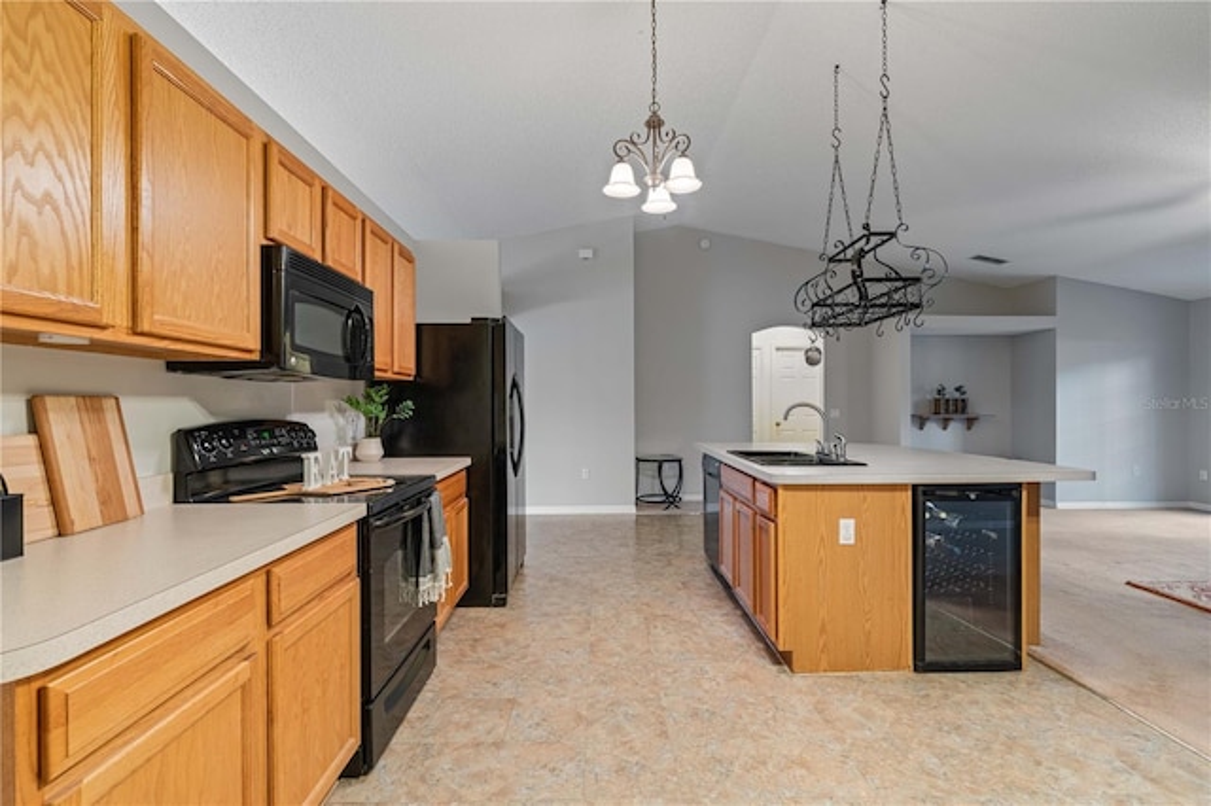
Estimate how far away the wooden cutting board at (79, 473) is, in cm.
156.6
